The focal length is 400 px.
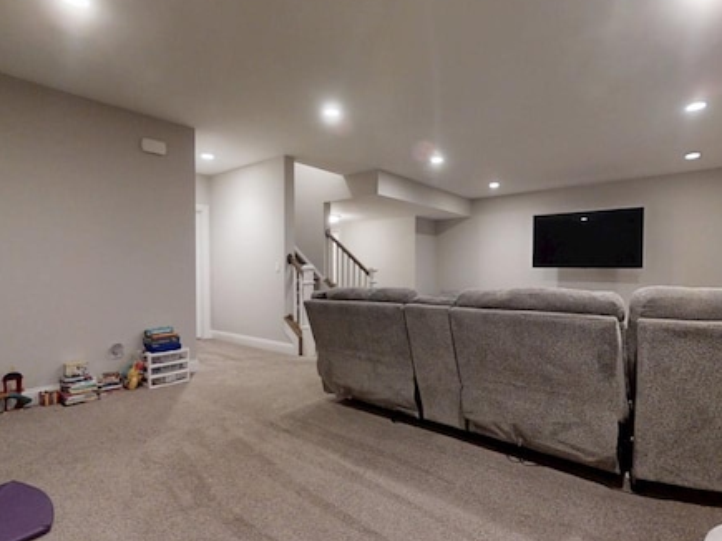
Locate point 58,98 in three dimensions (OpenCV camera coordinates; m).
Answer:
(-2.32, -1.32, 3.24)

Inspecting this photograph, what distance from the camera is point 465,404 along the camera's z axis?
7.20ft

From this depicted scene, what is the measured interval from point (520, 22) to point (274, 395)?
3.00 meters

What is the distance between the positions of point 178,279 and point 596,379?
3569 millimetres

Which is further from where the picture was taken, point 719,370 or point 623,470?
point 623,470

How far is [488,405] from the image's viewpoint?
2.09 meters

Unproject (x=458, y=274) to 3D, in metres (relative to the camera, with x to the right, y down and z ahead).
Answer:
(1.89, 0.08, 7.59)

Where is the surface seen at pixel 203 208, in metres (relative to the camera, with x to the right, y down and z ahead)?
(-2.15, -0.85, 5.66)

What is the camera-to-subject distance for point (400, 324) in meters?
2.39

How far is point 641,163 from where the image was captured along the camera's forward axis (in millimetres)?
4874

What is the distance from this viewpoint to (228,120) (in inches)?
147

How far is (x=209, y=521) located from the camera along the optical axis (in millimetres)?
1606

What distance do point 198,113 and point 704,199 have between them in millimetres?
6198

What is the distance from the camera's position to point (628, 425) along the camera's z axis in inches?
68.2

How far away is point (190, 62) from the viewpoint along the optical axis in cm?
277

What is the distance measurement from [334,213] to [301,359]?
10.3ft

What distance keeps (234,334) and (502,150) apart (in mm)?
4067

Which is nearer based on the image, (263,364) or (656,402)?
(656,402)

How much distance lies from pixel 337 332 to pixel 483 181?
419cm

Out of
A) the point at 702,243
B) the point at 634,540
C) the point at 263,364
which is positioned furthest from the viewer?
the point at 702,243

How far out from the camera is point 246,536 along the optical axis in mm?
1508

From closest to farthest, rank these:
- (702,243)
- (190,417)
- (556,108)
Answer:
(190,417) → (556,108) → (702,243)

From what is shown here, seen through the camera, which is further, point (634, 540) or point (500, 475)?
point (500, 475)
